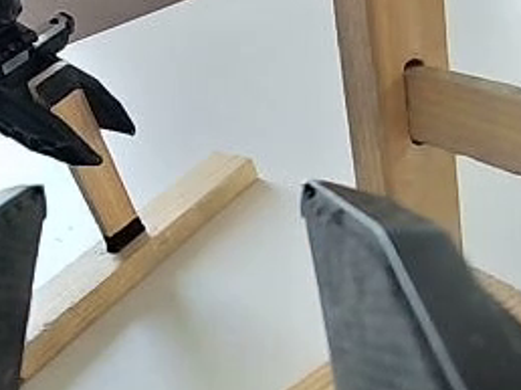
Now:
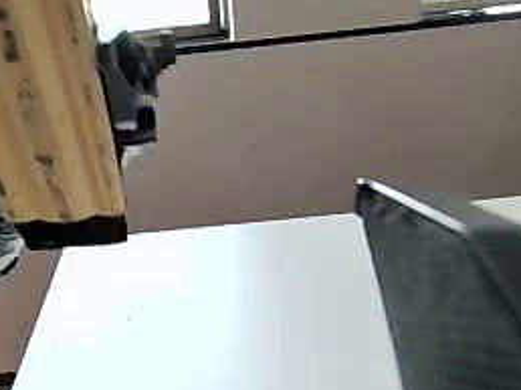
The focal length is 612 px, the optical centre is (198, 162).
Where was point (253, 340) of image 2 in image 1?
hidden
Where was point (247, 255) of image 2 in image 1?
hidden
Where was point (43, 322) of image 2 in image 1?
out of view
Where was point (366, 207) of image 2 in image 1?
on the gripper
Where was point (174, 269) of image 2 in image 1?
out of view
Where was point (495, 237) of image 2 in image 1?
on the gripper
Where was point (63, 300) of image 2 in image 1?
out of view
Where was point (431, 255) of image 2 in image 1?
on the gripper
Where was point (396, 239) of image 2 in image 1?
on the gripper
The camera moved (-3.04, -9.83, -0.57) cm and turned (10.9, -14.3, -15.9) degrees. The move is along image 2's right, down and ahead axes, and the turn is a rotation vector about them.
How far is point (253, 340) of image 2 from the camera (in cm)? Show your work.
Match in image 1: hidden, so can't triangulate
Depth by eye ≈ 57.8 cm
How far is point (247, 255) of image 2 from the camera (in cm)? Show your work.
Match in image 1: hidden, so can't triangulate
Depth by eye ≈ 76.1 cm
